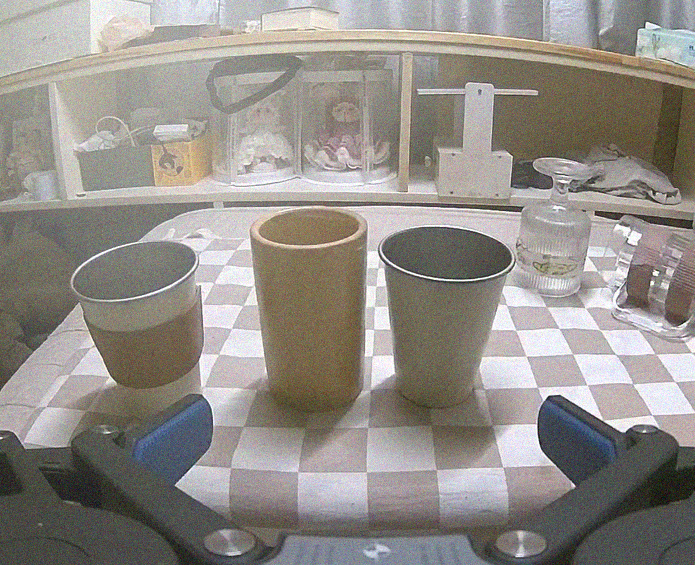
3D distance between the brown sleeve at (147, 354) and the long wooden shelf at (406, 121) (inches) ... 26
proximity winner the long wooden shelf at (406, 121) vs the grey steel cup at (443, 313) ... grey steel cup
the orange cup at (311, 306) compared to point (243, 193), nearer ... orange cup at (311, 306)
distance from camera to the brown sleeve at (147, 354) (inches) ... 11
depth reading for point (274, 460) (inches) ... 11
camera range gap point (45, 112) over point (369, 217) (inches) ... 12
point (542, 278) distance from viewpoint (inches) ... 18
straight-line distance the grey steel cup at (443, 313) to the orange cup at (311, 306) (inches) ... 3
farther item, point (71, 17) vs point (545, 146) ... point (545, 146)
